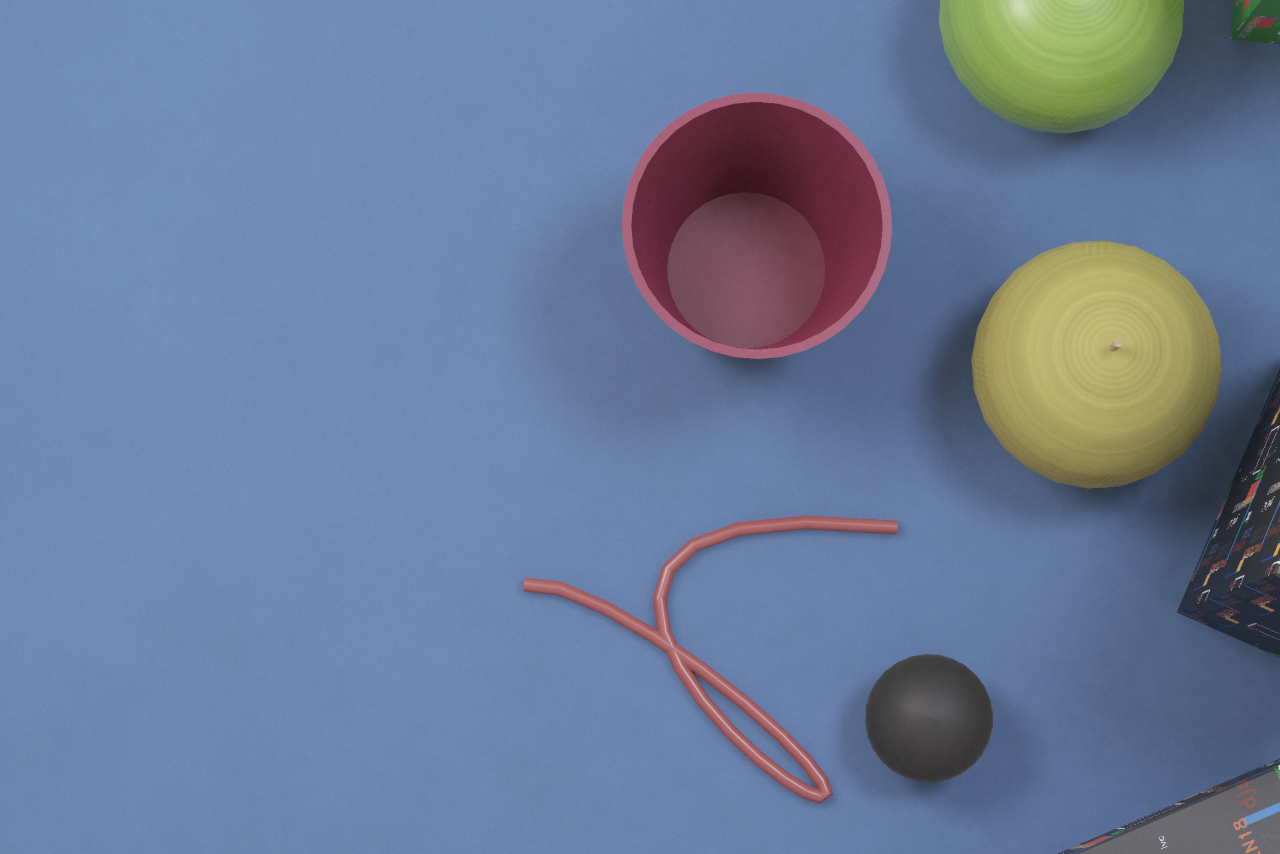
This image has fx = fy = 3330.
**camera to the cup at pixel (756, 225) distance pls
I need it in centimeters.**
115.2

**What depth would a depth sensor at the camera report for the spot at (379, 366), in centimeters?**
114.9

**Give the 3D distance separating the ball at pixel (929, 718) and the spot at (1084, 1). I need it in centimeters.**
24.0

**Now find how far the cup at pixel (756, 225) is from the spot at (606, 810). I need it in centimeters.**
20.8

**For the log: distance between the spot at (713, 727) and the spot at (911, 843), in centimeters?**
7.8

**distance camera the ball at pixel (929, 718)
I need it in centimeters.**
109.3

